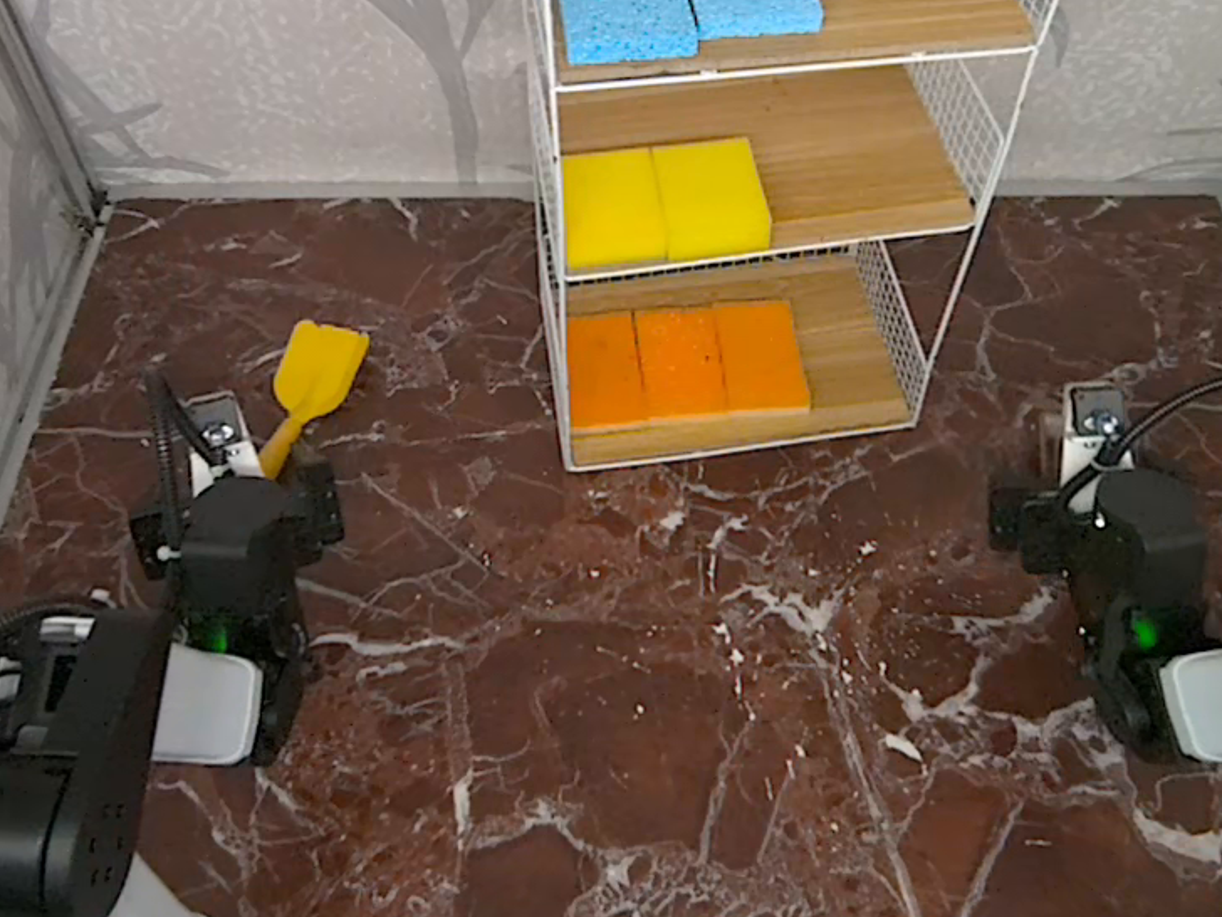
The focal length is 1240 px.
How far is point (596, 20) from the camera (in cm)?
72.7
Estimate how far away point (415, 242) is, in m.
1.204
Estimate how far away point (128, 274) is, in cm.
117.5
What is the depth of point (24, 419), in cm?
112.3
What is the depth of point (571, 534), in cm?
99.9
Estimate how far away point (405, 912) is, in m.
0.817
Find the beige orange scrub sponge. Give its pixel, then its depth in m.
(623, 365), 1.068 m
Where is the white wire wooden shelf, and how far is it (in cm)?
(786, 32), 74.2 cm
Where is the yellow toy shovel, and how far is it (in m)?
(319, 370), 1.092 m
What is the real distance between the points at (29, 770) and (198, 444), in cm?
33.8
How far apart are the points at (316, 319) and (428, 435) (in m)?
0.165
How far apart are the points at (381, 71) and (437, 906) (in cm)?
72.0
